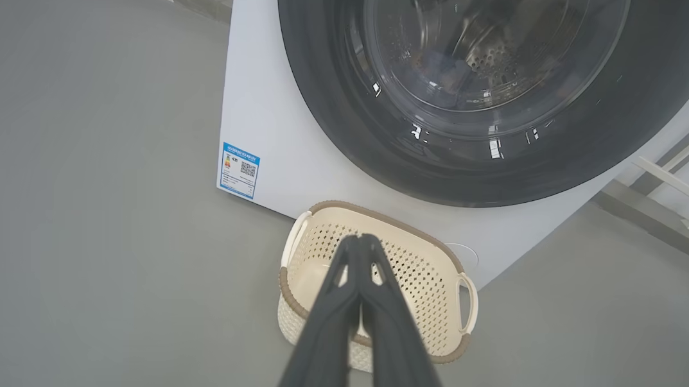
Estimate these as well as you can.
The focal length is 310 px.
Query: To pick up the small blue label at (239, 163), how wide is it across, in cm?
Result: roughly 6.4 centimetres
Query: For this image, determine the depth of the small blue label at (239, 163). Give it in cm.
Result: roughly 52.7 centimetres
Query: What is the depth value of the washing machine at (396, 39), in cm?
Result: roughly 37.8 centimetres
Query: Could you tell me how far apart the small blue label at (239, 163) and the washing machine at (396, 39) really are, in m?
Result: roughly 0.324 metres
